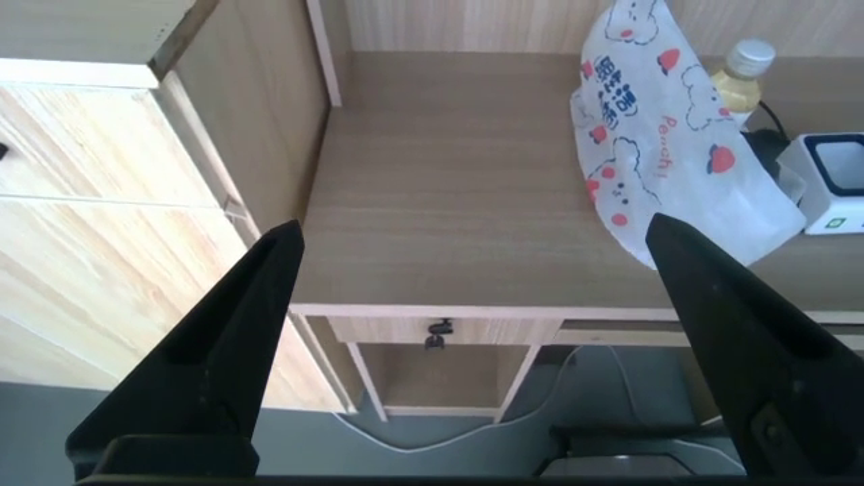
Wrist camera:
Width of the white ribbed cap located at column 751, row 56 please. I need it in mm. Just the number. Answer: 39
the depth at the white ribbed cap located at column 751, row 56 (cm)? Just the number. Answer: 44.0
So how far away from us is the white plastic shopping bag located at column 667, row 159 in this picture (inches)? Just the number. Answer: 18.4
